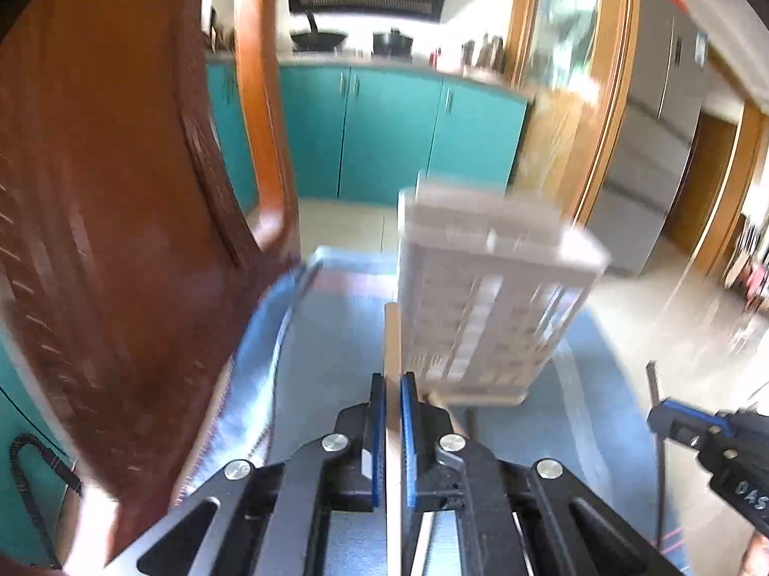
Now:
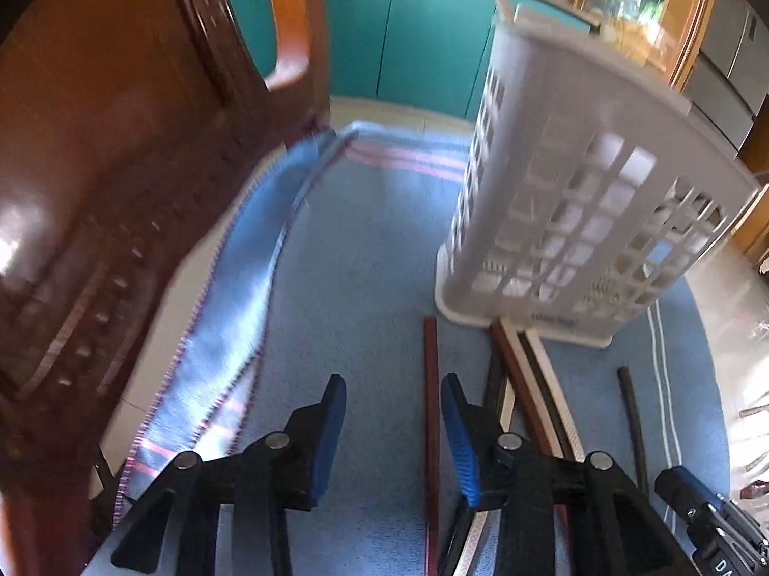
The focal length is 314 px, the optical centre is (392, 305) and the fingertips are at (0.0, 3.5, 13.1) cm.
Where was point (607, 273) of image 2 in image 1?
[494, 356]
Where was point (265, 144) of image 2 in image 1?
[259, 286]
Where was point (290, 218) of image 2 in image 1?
[281, 337]
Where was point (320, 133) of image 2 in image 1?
[294, 267]
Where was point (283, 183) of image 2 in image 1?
[272, 313]
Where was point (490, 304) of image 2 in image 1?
[420, 386]
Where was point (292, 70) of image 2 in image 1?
[273, 225]
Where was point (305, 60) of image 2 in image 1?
[281, 218]
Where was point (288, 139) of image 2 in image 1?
[273, 278]
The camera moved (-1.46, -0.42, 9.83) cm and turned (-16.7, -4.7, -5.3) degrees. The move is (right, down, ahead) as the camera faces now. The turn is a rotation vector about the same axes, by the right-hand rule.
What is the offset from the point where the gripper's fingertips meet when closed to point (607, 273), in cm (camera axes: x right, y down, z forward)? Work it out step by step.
In image 1: (494, 356)
Lens distortion: too large to triangulate
Depth ≈ 14.8 cm
Right of the camera ≈ 12.4 cm
Down from the camera ≈ -1.9 cm
From the fingertips = (right, down, depth) - fingertips = (12.4, -1.9, 14.8) - (0.0, 3.5, 13.1) = (12.4, -5.4, 1.7) cm
Between the fingers? no
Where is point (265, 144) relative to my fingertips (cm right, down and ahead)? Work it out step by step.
In image 1: (259, 286)
Lens distortion: too large to triangulate
Depth ≈ 15.3 cm
Right of the camera ≈ -7.3 cm
Down from the camera ≈ -9.3 cm
From the fingertips = (right, down, depth) - fingertips = (-7.3, -9.3, 15.3) - (0.0, 3.5, 13.1) = (-7.3, -12.8, 2.2) cm
Between the fingers? no
